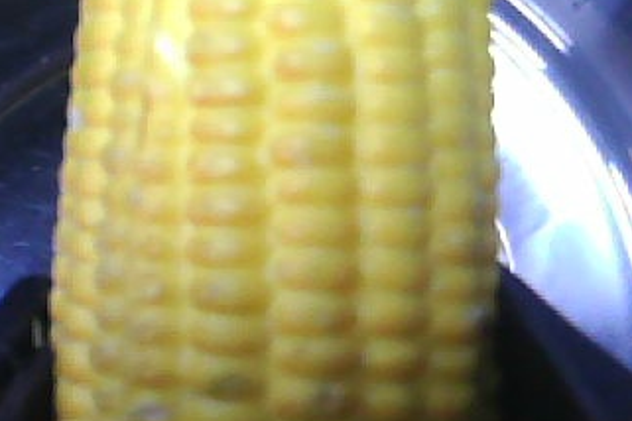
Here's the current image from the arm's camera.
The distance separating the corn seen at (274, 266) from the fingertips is 3.5 centimeters.
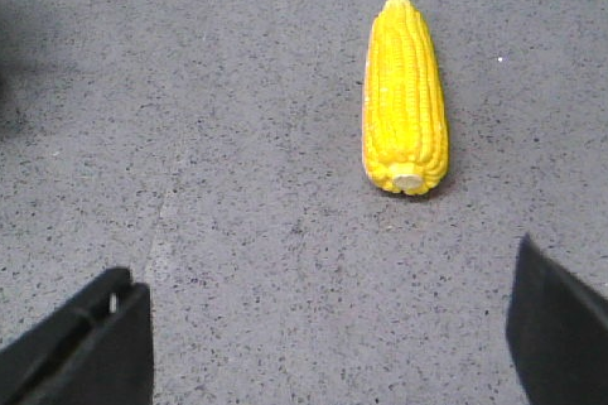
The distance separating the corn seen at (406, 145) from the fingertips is 24.1 centimeters.
